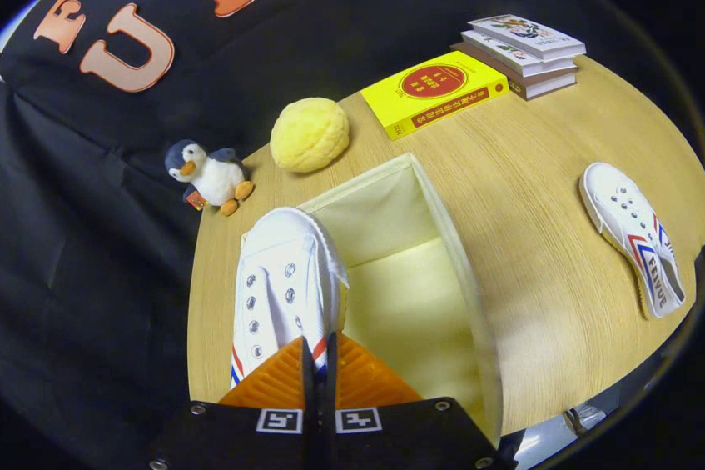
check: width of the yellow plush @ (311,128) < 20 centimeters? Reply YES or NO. YES.
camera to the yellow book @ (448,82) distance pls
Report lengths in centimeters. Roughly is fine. Approximately 40 centimeters.
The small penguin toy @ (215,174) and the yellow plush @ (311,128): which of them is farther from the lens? The small penguin toy is further.
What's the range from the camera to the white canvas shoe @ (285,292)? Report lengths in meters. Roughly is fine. The depth is 0.15 meters.
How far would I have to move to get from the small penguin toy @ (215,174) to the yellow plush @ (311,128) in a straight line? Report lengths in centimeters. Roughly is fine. Somewhere around 28 centimeters.
